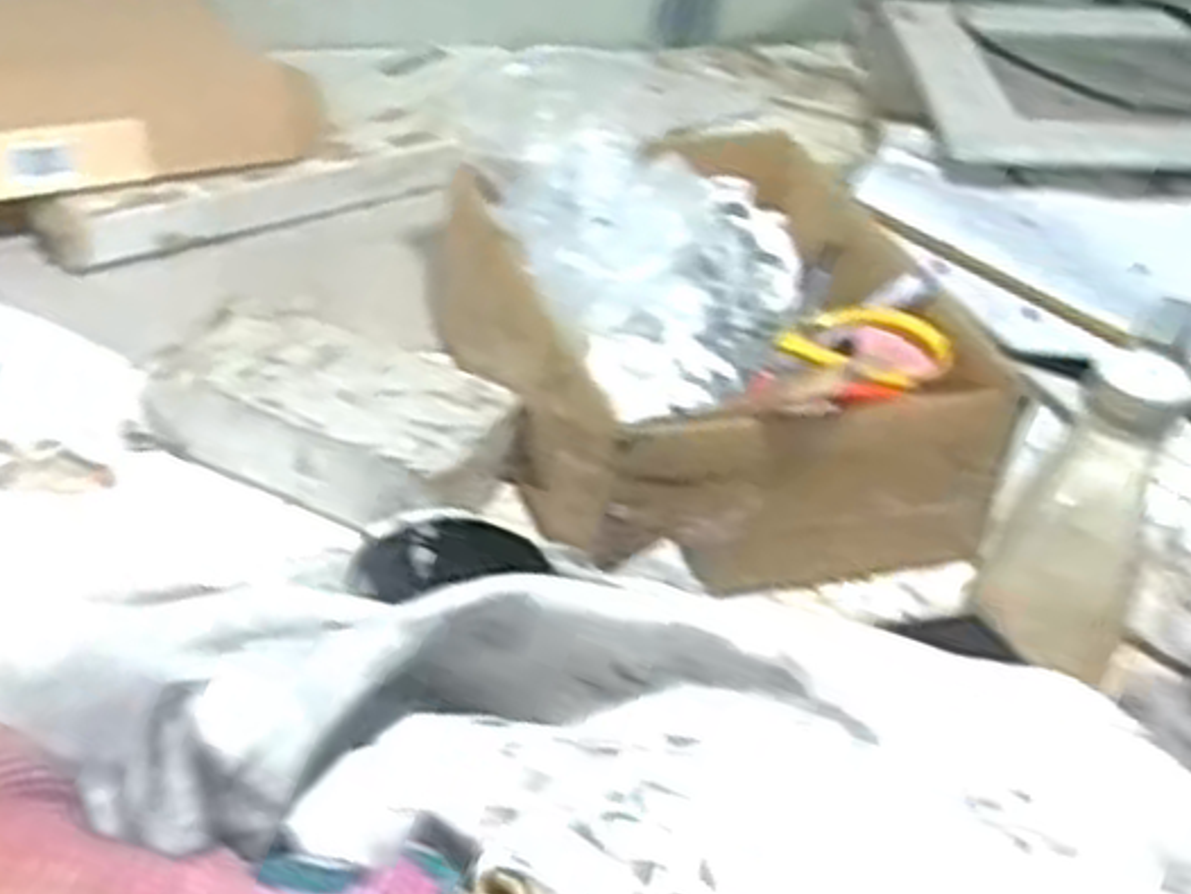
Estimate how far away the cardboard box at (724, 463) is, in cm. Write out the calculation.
Endpoints: (459, 363), (1008, 363)
Real size ≈ 33.6 cm
Size in the image = 1008 - 459 = 549 px
Focal length ≈ 1530 px
Depth = focal length × real size / size in the image = 1530 × 33.6 / 549 = 93.6 cm
